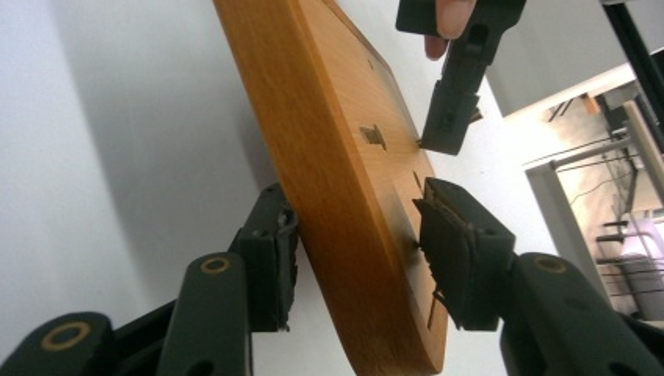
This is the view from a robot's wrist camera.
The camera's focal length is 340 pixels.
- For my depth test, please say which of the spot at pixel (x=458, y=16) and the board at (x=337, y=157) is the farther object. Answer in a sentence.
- The spot at pixel (x=458, y=16) lies farther out.
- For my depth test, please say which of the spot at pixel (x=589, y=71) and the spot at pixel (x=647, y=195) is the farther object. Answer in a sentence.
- The spot at pixel (x=647, y=195) lies farther out.
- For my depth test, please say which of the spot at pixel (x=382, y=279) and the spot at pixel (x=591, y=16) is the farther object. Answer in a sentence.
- The spot at pixel (x=591, y=16) lies farther out.
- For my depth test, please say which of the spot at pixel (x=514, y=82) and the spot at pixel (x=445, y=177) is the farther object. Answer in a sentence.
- The spot at pixel (x=514, y=82) lies farther out.
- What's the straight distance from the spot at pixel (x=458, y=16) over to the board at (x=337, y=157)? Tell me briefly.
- Roughly 102 mm.
